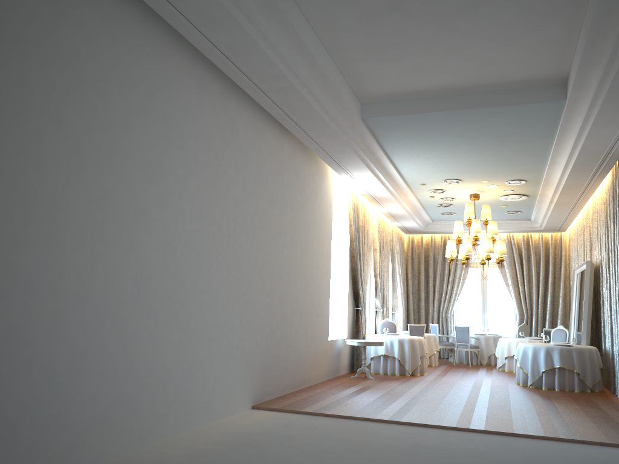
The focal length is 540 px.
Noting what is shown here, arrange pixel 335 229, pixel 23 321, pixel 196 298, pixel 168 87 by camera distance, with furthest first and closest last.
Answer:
pixel 335 229 → pixel 196 298 → pixel 168 87 → pixel 23 321

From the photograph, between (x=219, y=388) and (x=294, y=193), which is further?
(x=294, y=193)

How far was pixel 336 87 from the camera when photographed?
710 cm

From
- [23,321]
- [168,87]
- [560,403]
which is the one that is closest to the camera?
[23,321]

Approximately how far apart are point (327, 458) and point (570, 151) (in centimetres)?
669

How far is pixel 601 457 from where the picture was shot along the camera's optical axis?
5.42m

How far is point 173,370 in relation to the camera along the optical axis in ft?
18.4

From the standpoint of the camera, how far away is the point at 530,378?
10.6m

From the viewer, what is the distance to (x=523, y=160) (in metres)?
10.2

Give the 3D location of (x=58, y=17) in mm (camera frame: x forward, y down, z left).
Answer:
(4213, -1689, 1974)

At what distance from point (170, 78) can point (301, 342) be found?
5216 mm

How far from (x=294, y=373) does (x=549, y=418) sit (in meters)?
3.87

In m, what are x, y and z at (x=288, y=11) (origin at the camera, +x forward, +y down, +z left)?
(5.49, -2.26, 0.22)

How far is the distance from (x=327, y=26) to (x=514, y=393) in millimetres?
7260

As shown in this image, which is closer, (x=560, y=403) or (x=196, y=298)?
(x=196, y=298)

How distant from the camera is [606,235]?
10632 mm

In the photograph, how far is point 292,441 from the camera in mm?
5592

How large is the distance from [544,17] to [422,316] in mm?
12913

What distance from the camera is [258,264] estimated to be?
764 cm

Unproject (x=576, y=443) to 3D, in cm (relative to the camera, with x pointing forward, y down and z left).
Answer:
(603, 238, -300)

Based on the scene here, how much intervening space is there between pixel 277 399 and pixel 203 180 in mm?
3676

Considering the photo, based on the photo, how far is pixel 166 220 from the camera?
5543 millimetres

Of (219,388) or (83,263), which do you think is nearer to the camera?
(83,263)
